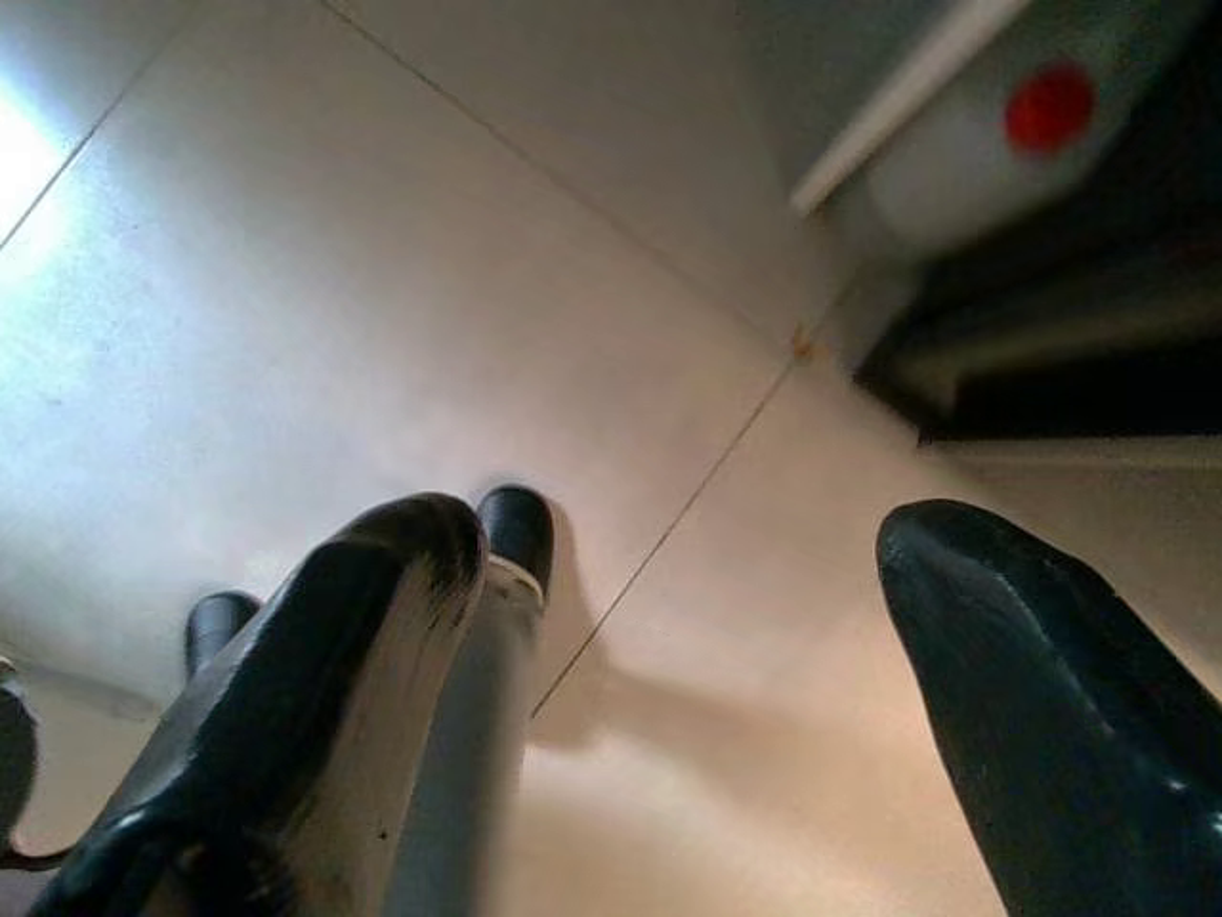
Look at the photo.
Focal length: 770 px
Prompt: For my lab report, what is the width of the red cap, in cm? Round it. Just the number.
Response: 6

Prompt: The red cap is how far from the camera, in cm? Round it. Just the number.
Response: 44

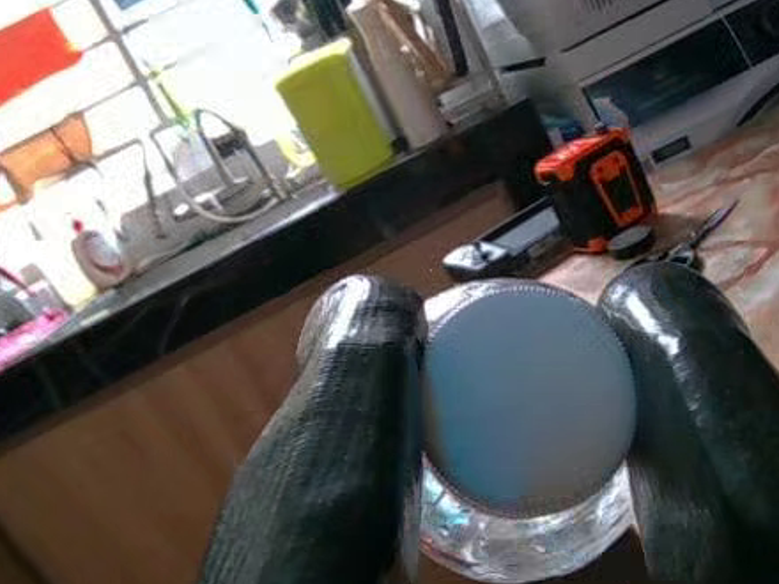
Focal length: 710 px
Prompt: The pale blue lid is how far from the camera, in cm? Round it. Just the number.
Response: 9

